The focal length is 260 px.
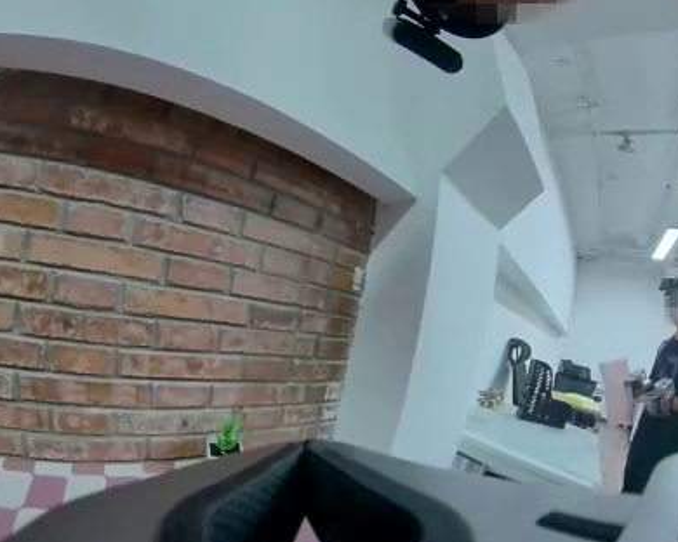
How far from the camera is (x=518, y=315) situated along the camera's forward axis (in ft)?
6.040

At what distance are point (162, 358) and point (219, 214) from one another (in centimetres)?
29.1

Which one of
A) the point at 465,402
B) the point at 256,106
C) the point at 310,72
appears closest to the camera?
the point at 256,106

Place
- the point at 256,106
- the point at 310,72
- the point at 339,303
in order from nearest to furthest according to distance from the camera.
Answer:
the point at 256,106, the point at 310,72, the point at 339,303

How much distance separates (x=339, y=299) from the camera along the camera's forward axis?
665mm

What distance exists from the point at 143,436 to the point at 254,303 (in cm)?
35.1

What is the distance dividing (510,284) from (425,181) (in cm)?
118.7

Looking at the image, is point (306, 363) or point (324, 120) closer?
point (324, 120)

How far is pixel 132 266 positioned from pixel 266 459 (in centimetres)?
43.6

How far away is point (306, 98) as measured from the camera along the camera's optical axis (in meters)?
0.433

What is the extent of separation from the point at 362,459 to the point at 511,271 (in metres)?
1.479

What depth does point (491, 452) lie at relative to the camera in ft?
2.420

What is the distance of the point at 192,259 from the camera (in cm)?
43.3

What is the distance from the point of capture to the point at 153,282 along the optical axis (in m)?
0.387

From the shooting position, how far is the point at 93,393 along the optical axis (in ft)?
0.983

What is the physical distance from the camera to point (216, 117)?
1.354 feet

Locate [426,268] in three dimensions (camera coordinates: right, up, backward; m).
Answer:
(0.196, 0.008, -0.589)

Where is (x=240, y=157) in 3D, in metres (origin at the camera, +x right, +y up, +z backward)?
(-0.188, 0.233, -0.493)

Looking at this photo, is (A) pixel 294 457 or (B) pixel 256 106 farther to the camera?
(B) pixel 256 106

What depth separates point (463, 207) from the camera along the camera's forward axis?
68.2 centimetres

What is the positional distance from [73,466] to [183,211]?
1.702 ft

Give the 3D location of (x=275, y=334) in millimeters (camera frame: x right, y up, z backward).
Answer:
(-137, -136, -545)
